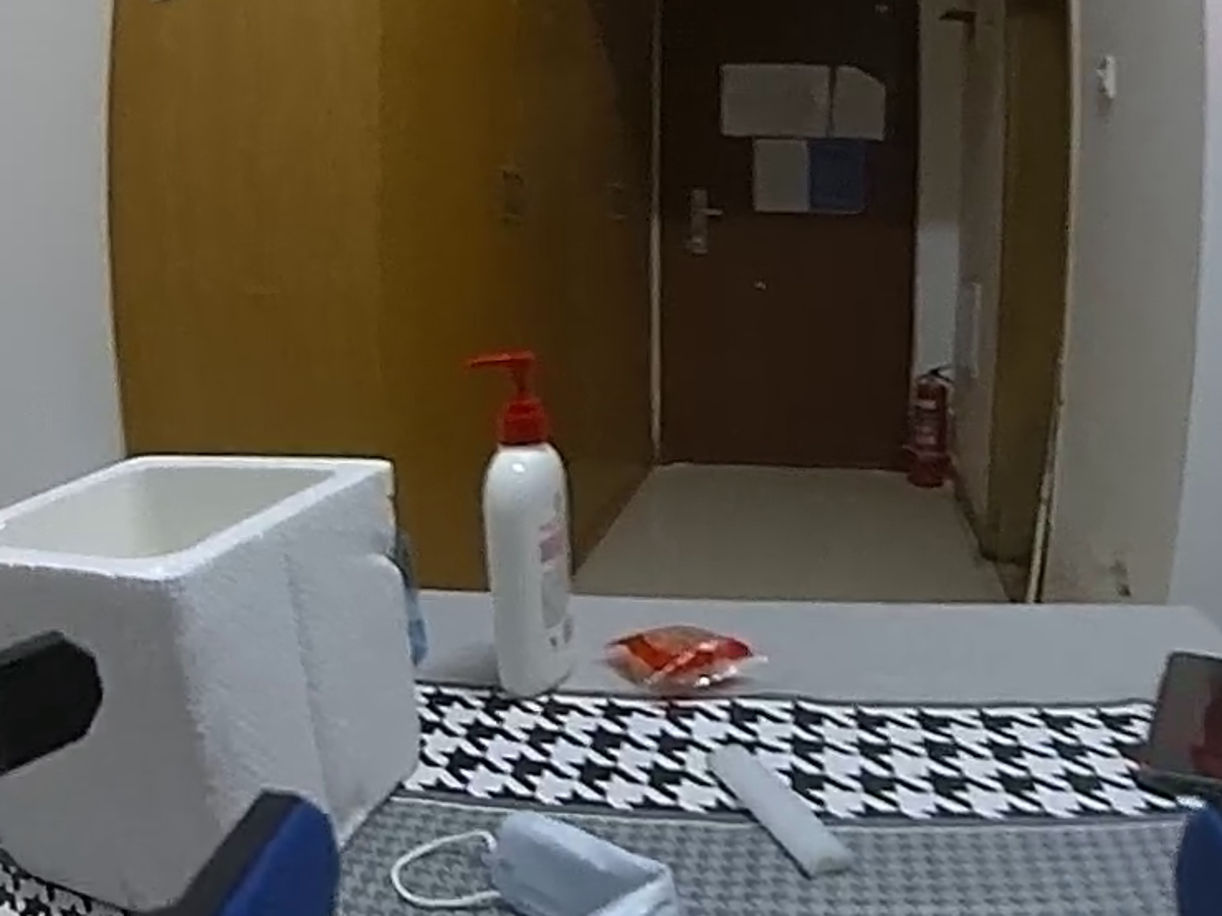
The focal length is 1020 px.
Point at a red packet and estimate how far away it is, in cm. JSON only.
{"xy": [683, 655], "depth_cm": 59.7}
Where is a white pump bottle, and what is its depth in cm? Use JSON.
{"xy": [531, 561], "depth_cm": 56.9}
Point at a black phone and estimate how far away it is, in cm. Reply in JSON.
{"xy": [1212, 721], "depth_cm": 52.8}
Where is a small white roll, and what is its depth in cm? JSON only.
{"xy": [782, 809], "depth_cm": 46.1}
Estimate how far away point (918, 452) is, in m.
3.980
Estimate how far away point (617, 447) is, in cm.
354.0
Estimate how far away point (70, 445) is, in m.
1.513
